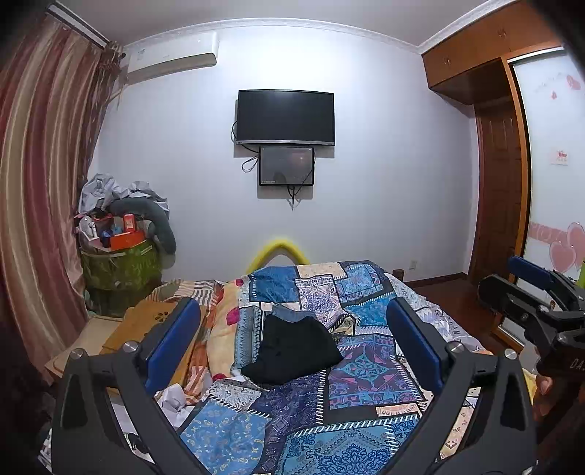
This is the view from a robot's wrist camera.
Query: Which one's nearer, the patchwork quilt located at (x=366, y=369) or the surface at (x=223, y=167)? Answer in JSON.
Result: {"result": "patchwork quilt located at (x=366, y=369)"}
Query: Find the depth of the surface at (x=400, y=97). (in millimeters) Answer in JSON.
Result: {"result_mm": 1600}
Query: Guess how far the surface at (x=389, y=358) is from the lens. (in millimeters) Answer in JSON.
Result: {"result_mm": 499}
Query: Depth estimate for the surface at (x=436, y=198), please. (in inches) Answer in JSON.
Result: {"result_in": 73.2}
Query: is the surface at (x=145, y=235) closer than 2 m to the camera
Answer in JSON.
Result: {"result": true}
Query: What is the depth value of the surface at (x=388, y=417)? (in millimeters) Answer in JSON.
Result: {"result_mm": 269}
